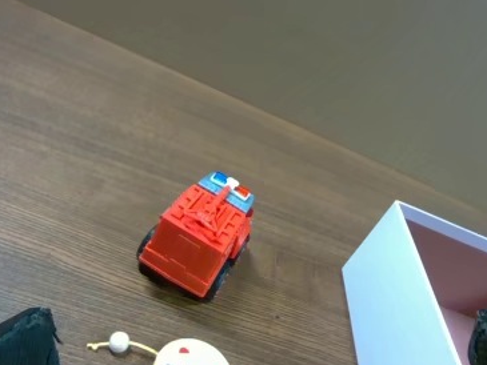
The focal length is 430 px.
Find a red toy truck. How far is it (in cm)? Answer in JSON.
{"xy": [194, 244], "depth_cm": 27.0}
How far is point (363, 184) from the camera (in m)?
0.581
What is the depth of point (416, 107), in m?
0.610
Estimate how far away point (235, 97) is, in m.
0.618
